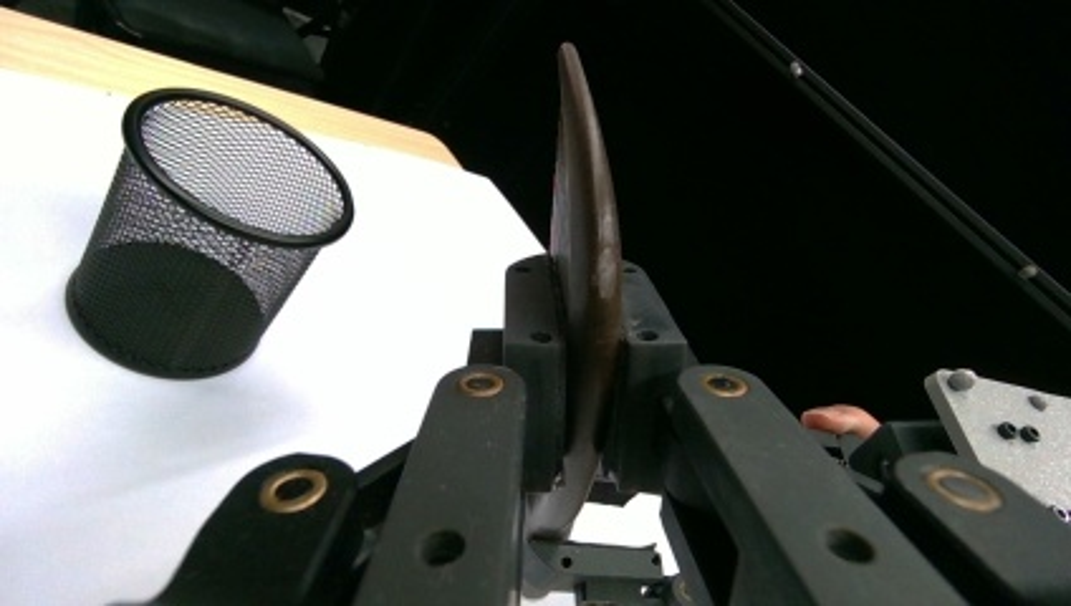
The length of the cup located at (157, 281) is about 0.128 m.
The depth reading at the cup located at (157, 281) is 0.213 m.
